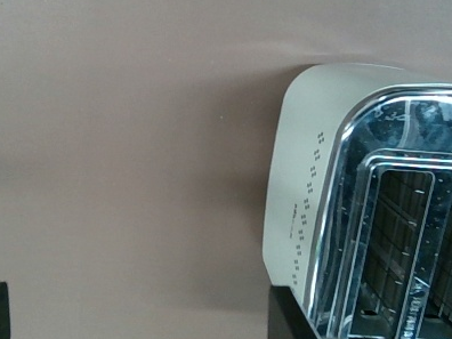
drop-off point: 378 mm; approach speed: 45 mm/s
Operator: What's the left-right separation from the fingertips to the toaster located at x=416, y=251? Measure in cm.
Robot: 19 to the right
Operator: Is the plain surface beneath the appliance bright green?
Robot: No, the surface is a beige or greyish-pink colour rather than bright green.
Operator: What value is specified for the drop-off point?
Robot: The drop-off point is specified as 378 mm.
Operator: Camera-to-toaster located at x=416, y=251 range? Measure in cm. Leave out the unit.
Robot: 31
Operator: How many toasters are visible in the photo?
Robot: There is one toaster visible.
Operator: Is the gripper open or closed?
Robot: The gripper is open, as its two black fingers are spread well apart.
